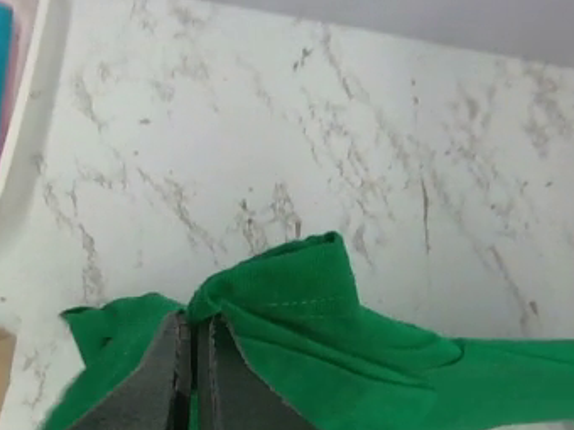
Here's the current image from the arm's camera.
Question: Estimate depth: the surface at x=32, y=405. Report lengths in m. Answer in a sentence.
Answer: Seen from the camera, the surface at x=32, y=405 lies at a depth of 0.513 m.

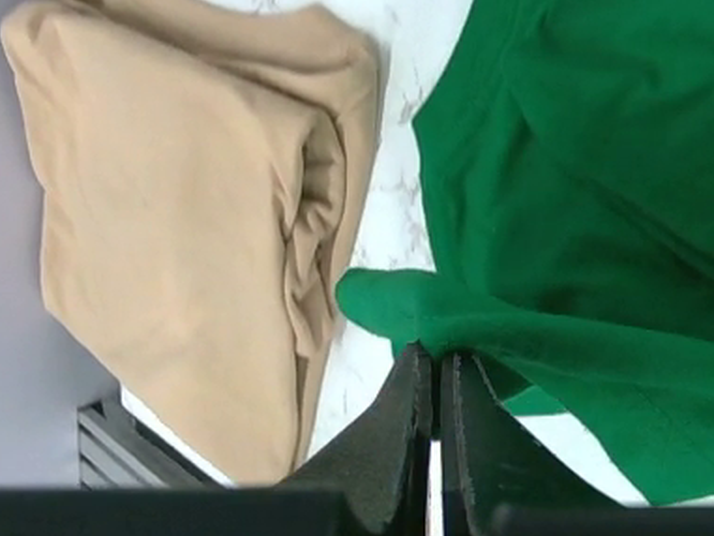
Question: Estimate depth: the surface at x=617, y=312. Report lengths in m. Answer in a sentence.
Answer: Seen from the camera, the surface at x=617, y=312 lies at a depth of 0.251 m.

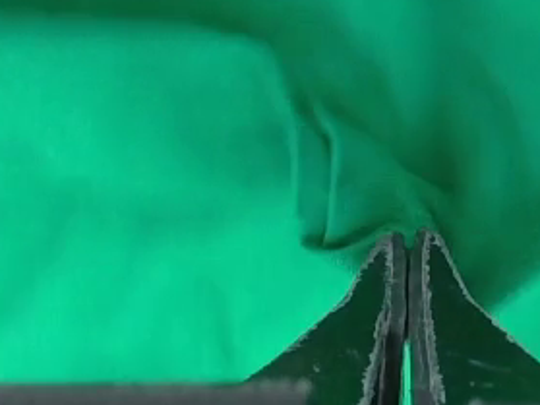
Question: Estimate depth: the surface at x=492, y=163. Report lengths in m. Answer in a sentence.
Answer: Seen from the camera, the surface at x=492, y=163 lies at a depth of 0.165 m.

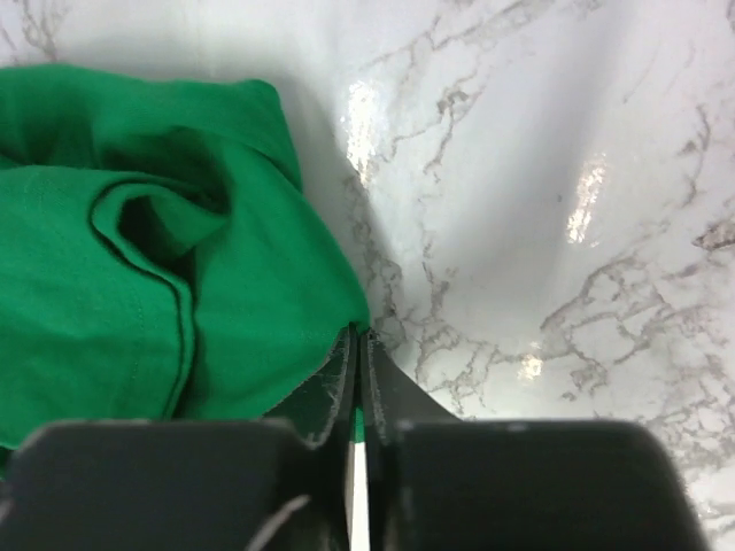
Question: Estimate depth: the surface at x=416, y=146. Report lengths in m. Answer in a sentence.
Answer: Seen from the camera, the surface at x=416, y=146 lies at a depth of 0.133 m.

